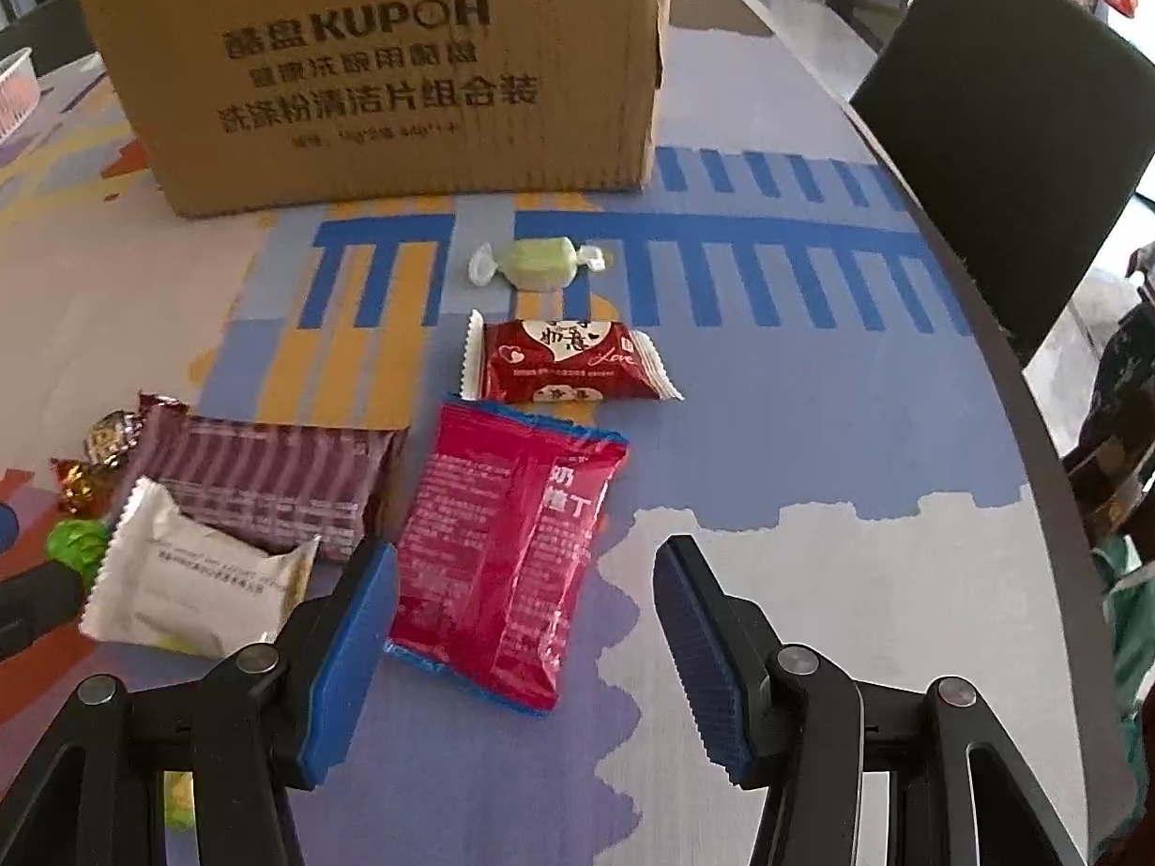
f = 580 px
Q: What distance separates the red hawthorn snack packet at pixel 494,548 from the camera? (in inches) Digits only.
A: 5
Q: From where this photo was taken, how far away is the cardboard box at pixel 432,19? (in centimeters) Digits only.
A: 17
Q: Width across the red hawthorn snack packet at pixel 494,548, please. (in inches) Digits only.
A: 2
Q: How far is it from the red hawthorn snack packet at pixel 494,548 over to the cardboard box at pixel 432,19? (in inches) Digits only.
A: 7
